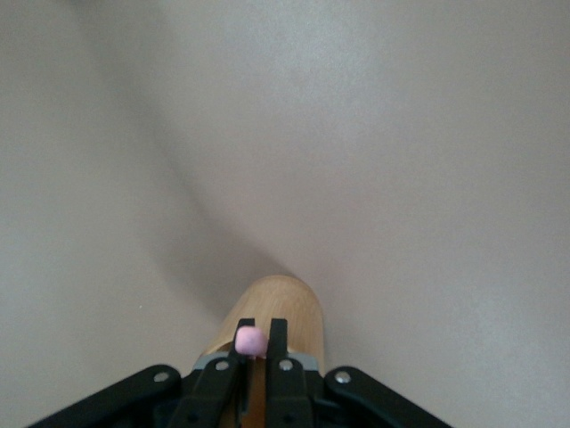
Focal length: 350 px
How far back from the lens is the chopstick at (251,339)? ~13.8 centimeters
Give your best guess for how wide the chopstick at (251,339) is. ~1.3 centimeters
